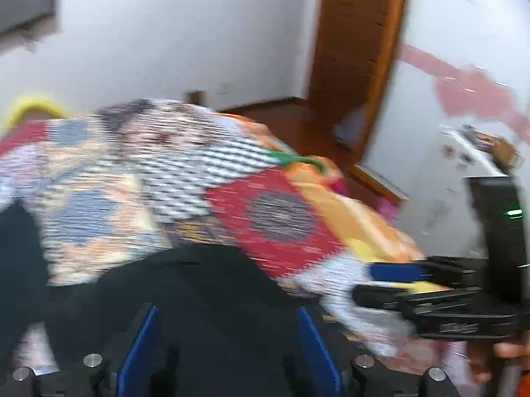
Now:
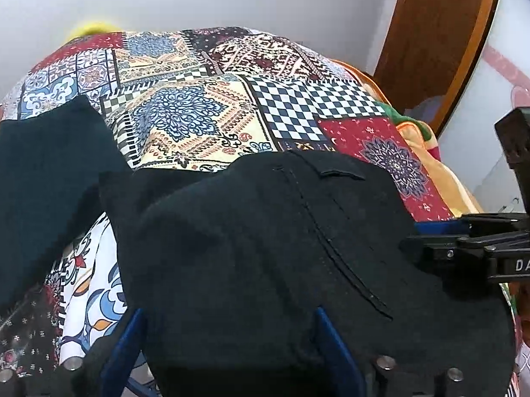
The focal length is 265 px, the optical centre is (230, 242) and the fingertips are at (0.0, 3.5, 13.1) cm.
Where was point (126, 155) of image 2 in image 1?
[47, 262]
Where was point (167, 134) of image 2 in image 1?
[70, 245]
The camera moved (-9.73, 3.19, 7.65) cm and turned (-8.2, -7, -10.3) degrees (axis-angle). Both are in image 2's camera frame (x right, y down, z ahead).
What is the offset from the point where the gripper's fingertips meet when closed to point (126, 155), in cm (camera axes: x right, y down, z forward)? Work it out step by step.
Match in image 1: (47, 262)
Lens distortion: too large to triangulate
Estimated depth ≈ 25.5 cm
Right of the camera ≈ -11.0 cm
Down from the camera ≈ -9.2 cm
Offset = (right, down, depth) - fingertips = (-11.0, -9.2, 25.5) - (0.0, 3.5, 13.1) = (-11.0, -12.7, 12.4) cm
If I closed now, would that point be between the fingertips? no
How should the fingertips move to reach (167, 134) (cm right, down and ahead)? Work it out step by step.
Match in image 1: (70, 245)
Lens distortion: too large to triangulate
Estimated depth ≈ 23.2 cm
Right of the camera ≈ -5.9 cm
Down from the camera ≈ -10.3 cm
Offset = (right, down, depth) - fingertips = (-5.9, -10.3, 23.2) - (0.0, 3.5, 13.1) = (-5.9, -13.8, 10.1) cm
If I closed now, would that point be between the fingertips? no
